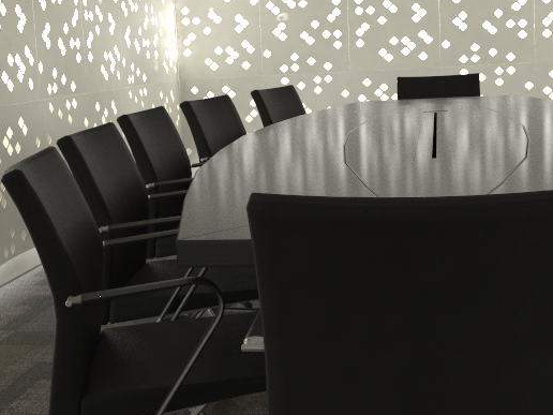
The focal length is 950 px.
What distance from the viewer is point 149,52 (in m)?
5.93

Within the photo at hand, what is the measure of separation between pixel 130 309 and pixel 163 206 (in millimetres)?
829

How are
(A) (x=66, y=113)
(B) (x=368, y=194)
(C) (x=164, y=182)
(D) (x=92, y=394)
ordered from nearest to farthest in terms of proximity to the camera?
(D) (x=92, y=394) < (B) (x=368, y=194) < (C) (x=164, y=182) < (A) (x=66, y=113)

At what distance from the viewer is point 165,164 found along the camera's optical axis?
3.08 metres

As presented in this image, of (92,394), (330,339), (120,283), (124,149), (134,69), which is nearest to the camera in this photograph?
(330,339)

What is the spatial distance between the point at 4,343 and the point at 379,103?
2077 mm

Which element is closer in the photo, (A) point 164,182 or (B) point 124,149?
(B) point 124,149

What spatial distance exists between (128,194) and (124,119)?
1.53ft

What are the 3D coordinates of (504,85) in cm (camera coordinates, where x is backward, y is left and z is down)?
(-625, -148, -80)

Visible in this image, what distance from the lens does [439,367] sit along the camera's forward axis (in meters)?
1.15

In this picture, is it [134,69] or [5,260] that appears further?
[134,69]

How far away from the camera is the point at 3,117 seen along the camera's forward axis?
387cm

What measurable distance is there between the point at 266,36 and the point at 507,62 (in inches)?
63.0

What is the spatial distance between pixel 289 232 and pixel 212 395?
1.86ft

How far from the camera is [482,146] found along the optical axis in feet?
7.92

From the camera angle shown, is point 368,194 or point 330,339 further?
point 368,194

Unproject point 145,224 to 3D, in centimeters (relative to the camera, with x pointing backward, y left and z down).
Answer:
(-212, 29, 4)

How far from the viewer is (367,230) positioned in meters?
1.08

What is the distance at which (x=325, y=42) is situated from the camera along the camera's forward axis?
21.0 ft

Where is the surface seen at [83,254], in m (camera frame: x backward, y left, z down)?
(-1.80, 0.37, 0.09)

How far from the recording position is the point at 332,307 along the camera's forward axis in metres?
1.15

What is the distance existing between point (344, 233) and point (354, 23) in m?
5.40

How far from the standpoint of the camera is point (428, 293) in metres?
1.11
